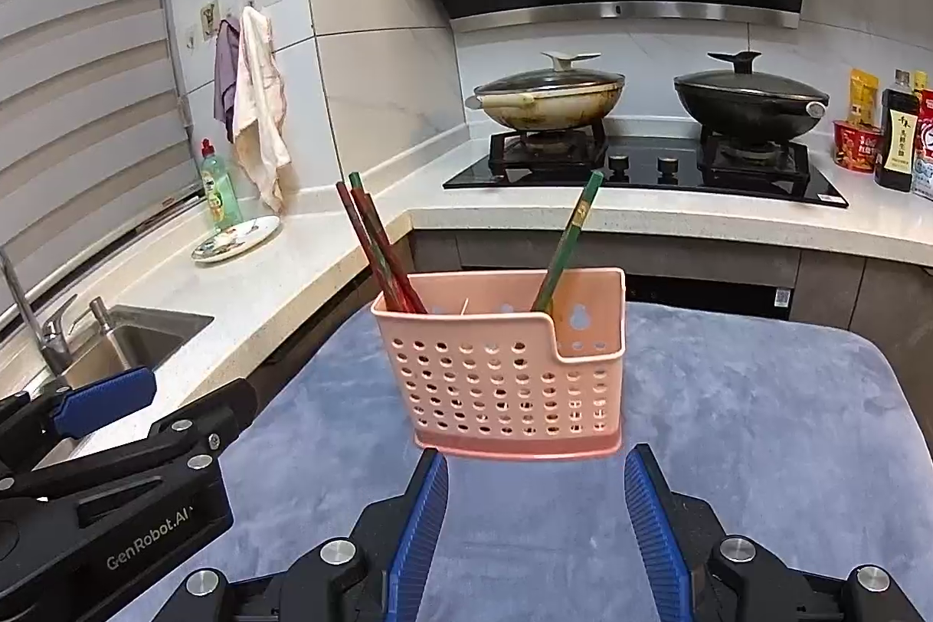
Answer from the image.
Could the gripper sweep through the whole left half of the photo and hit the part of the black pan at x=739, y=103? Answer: no
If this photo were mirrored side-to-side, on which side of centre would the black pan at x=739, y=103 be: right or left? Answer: left
